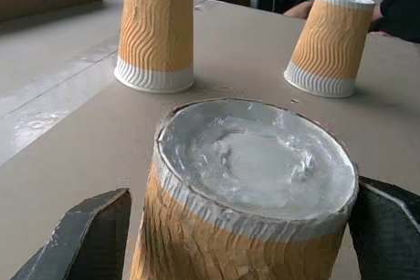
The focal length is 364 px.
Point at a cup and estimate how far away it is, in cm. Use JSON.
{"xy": [240, 259], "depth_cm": 7.5}
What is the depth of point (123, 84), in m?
0.30
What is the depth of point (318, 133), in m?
0.10
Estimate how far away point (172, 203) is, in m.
0.08
